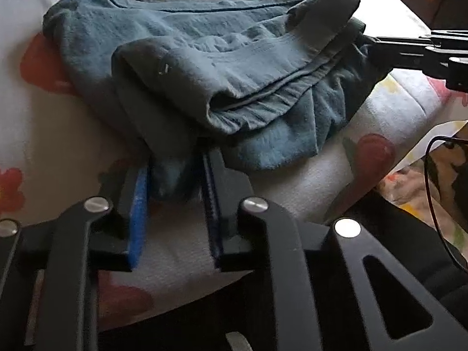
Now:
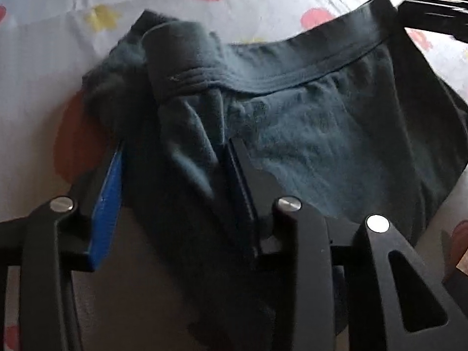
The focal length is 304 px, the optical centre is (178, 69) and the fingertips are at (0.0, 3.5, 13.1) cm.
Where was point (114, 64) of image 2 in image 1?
[64, 2]
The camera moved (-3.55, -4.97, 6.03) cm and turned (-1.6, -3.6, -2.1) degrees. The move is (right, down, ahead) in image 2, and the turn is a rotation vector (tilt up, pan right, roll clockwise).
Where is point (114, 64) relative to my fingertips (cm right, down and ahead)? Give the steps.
Same point in image 1: (64, 2)
Lens distortion: too large to triangulate
Depth ≈ 13.7 cm
Right of the camera = (x - centre x) · depth / focal length = (114 - 178) · 13.7 / 304 = -2.9 cm
Down from the camera = (y - centre y) · depth / focal length = (64 - 69) · 13.7 / 304 = -0.2 cm
From the fingertips = (right, down, depth) - fingertips = (-2.9, -0.2, 13.7) - (0.0, 3.5, 13.1) = (-2.9, -3.7, 0.6) cm
Would closing now pinch that exact spot? no
